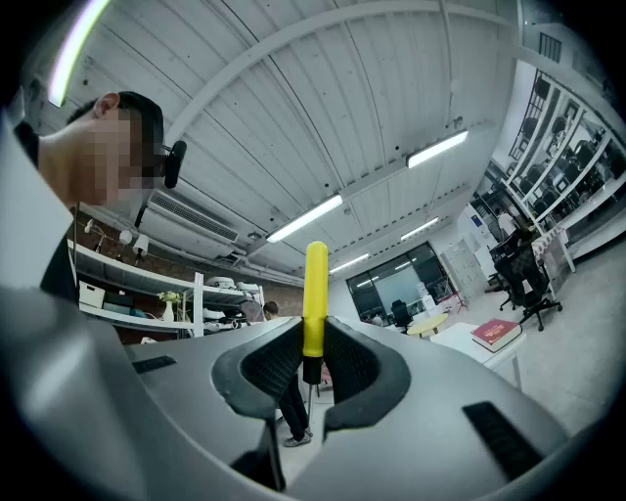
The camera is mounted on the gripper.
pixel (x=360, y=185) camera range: 2.06 m
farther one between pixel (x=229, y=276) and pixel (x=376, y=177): pixel (x=229, y=276)
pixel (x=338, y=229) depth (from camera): 3.23 m
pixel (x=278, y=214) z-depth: 2.37 m
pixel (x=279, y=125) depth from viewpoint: 1.25 m
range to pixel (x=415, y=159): 1.52 m
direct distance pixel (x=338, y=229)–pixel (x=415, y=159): 2.01 m
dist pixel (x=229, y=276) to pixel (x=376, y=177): 3.12 m
